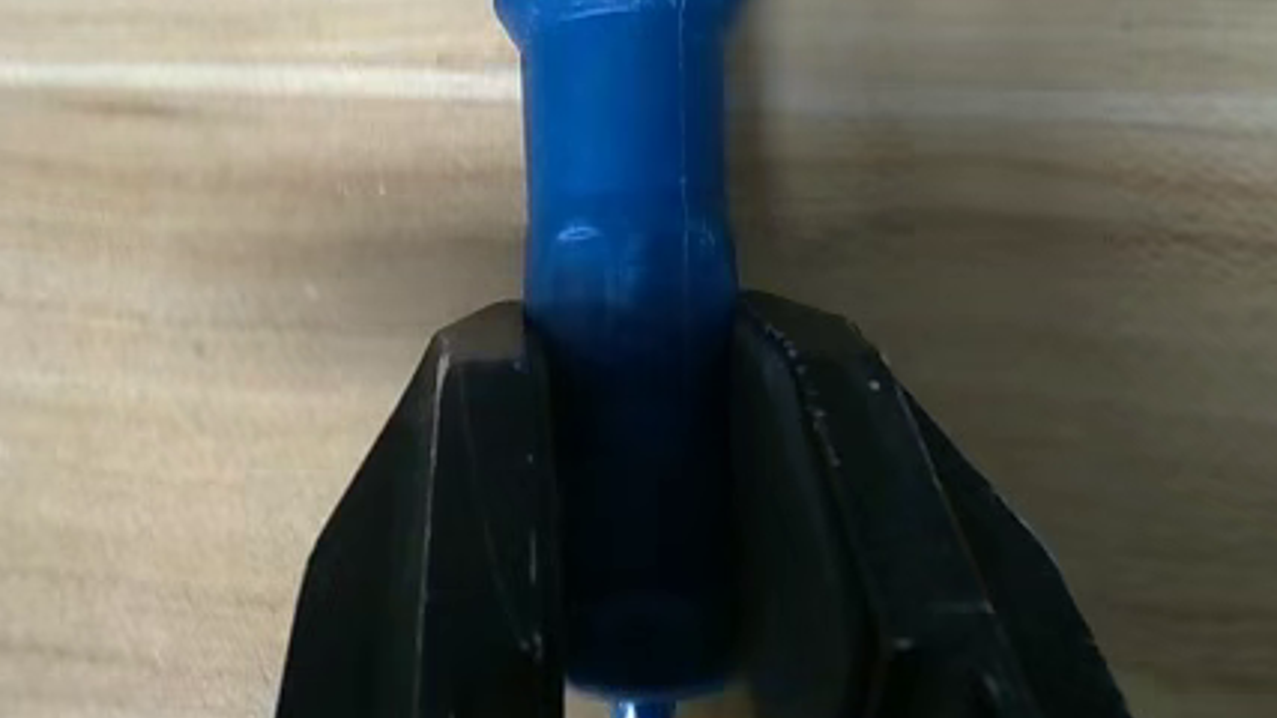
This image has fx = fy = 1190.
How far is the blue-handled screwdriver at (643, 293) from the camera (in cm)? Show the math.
Actual size ≈ 1.7 cm
Edge pixels: (524, 293), (734, 293)
Apparent size = 734 - 524 = 210 px
Distance = focal length * actual size / apparent size = 1190 * 1.7 / 210 = 9.6 cm
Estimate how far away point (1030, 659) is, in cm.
6.3
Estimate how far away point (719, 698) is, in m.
0.100
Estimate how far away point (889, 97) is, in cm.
11.8
